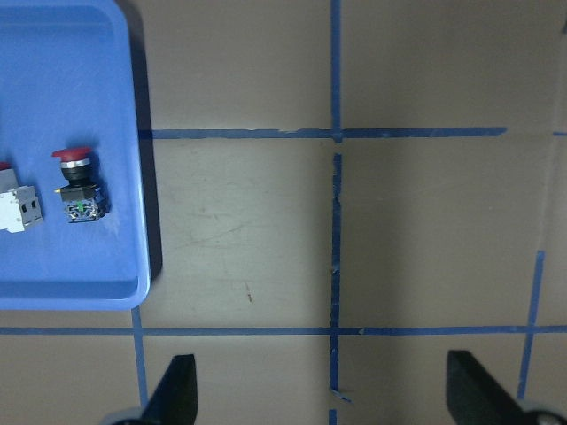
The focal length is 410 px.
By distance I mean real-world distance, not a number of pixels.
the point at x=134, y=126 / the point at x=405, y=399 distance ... 46.3 cm
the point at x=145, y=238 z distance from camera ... 44.8 cm
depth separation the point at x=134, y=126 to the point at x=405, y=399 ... 10.8 cm
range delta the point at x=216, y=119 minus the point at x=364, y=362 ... -6.9 cm
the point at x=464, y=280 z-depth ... 48.8 cm
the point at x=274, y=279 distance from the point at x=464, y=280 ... 22.6 cm
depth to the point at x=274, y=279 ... 48.8 cm
